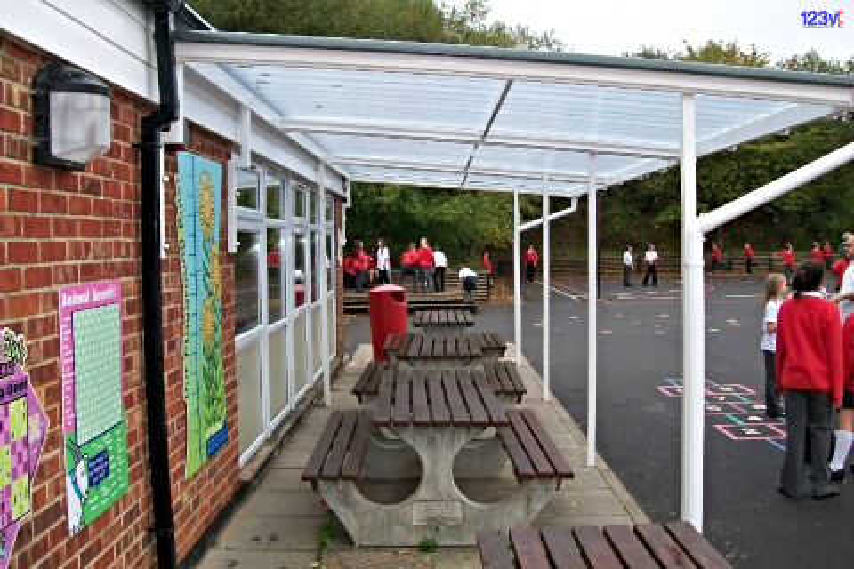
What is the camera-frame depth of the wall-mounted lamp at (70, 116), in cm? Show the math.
Edges: (68, 64), (68, 170)
Physical size across the view ≈ 34.8 cm
Size in pixels = 170 − 64 = 106 px
Focal length ≈ 840 px
Distance = focal length × physical size ÷ size in pixels = 840 × 34.8 ÷ 106 = 275.8 cm
